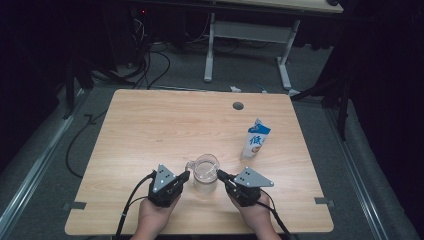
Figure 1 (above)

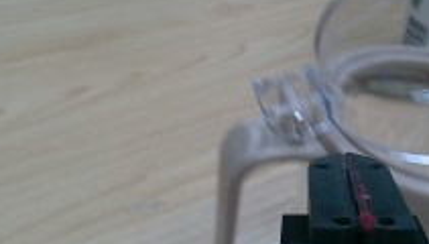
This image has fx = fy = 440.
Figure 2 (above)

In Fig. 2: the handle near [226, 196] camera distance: 13.0 centimetres
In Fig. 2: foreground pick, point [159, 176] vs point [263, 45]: point [159, 176]
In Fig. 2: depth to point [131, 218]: 21.9 centimetres
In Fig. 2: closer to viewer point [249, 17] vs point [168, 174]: point [168, 174]
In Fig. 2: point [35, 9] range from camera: 39.5 centimetres
